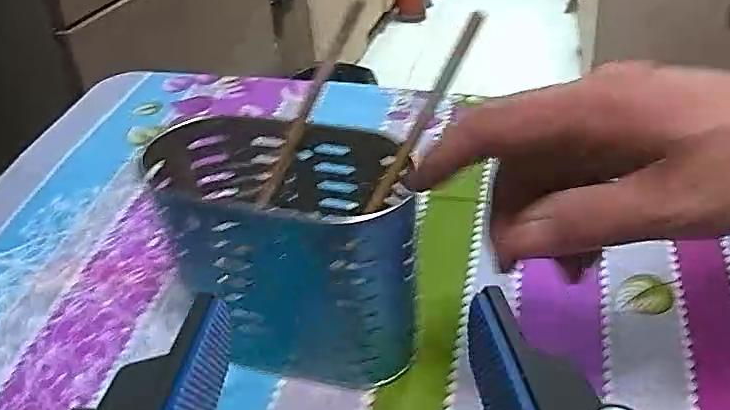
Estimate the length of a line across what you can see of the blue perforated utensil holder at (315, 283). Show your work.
Real size ~ 12.6 cm
Edge pixels: (177, 250), (413, 254)
Size in the image = sqrt((413 - 177)**2 + (254 - 250)**2) = 236 px
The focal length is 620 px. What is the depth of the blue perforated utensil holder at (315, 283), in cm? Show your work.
Distance from the camera = focal length * real size / size in the image = 620 * 12.6 / 236 = 33.1 cm
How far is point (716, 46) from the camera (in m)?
1.43
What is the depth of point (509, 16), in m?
2.64
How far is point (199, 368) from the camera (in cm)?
10.4
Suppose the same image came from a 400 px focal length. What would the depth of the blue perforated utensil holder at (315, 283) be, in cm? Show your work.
Distance from the camera = focal length * real size / size in the image = 400 * 12.6 / 236 = 21.4 cm
